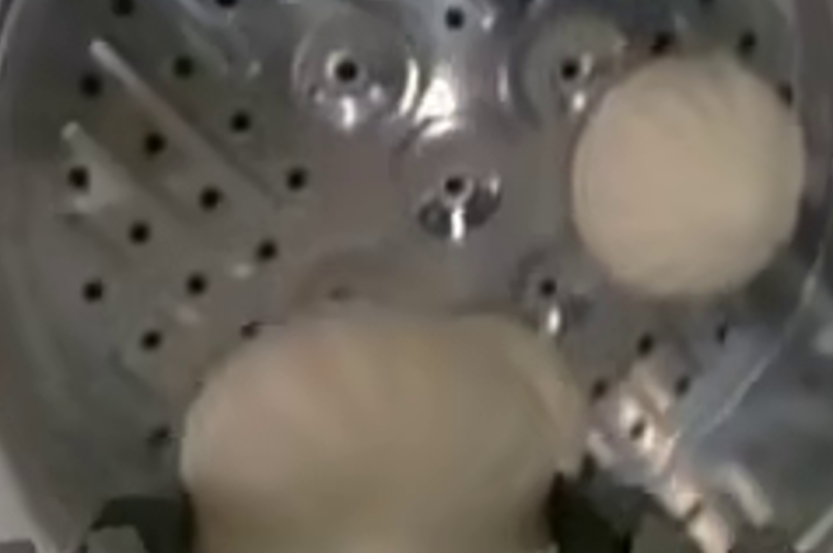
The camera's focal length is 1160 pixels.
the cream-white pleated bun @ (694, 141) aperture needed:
6.9 cm
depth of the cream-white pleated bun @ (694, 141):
34.0 cm
